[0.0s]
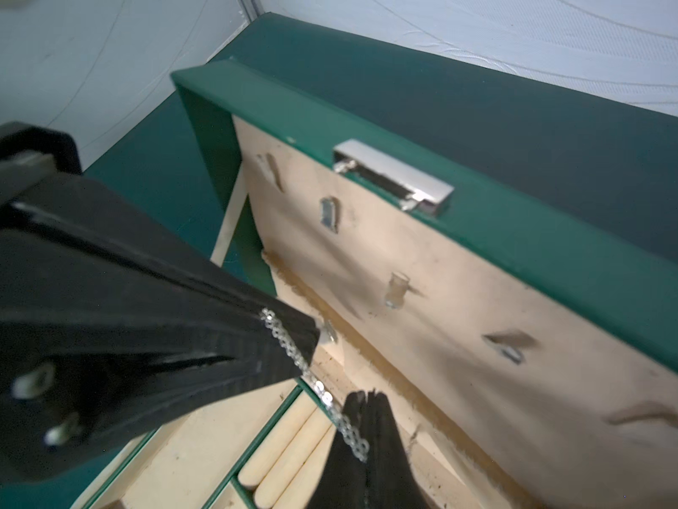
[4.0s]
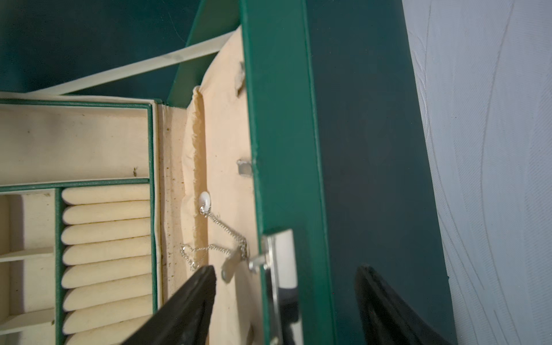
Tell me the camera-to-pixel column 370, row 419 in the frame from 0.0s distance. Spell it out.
Three inches

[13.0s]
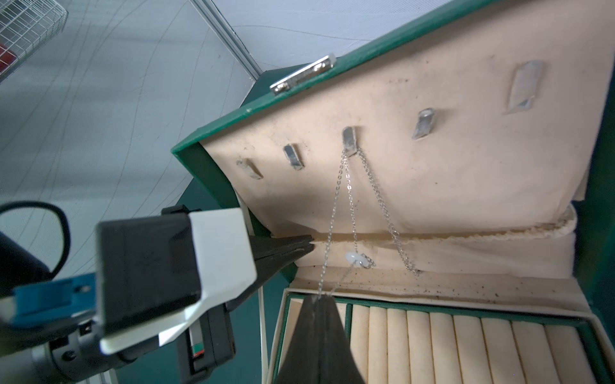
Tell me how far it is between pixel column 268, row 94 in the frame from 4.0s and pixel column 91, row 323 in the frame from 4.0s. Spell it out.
Nine inches

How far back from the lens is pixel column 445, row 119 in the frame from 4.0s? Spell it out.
Thirteen inches

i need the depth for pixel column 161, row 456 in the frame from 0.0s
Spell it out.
Nine inches

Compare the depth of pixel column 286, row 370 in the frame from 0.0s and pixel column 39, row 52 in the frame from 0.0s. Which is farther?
Pixel column 39, row 52 in the frame from 0.0s

